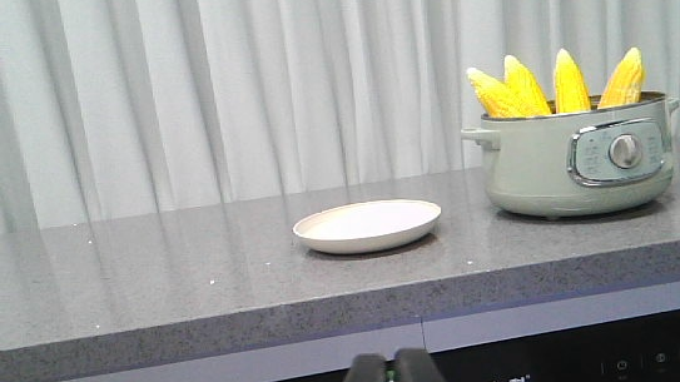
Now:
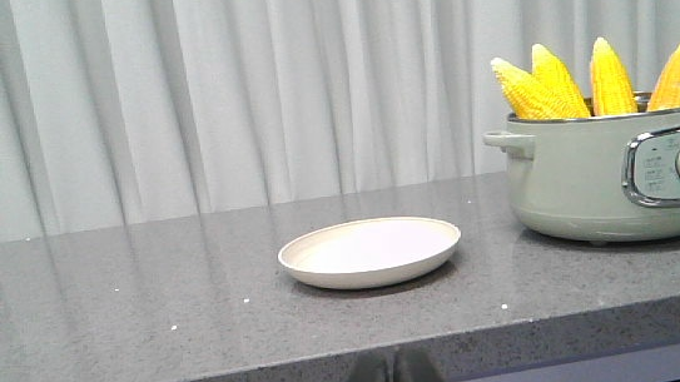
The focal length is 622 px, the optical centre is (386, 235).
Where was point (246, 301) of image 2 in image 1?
[267, 263]
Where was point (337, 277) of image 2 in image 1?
[340, 243]
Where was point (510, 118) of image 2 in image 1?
[483, 117]
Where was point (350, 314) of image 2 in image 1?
[350, 271]
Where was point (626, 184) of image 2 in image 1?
[571, 169]
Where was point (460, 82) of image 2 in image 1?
[450, 86]
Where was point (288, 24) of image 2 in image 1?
[300, 37]
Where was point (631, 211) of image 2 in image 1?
[576, 190]
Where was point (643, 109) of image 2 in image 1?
[593, 109]
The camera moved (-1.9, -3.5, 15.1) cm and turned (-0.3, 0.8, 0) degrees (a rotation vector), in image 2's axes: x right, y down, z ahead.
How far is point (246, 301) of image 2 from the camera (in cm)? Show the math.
Same point in image 1: (267, 263)
Lens distortion: small
Without the rotation = (267, 263) rotated by (0.3, -0.8, 0) degrees = (258, 260)
Disparity in y = 260 − 301 = -41 px
Pixels from centre = 260 − 235 = 25 px
Depth = (focal length × move down − pixels from centre × move ahead) / disparity = (622 × (-3.5) − 25 × 15.1) / (-41) = (-2177 − 377.5) / (-41) = -2554.5 / (-41) = 62.3 cm
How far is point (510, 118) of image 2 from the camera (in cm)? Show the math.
Same point in image 1: (483, 117)
Lens distortion: small
Without the rotation = (483, 117) rotated by (0.3, -0.8, 0) degrees = (474, 114)
Disparity in x = 474 − 510 = -36 px
Pixels from centre = 474 − 386 = 88 px
Depth = (focal length × move right − pixels from centre × move ahead) / disparity = (622 × (-1.9) − 88 × 15.1) / (-36) = (-1181.8 − 1328.8) / (-36) = -2510.6 / (-36) = 69.7 cm
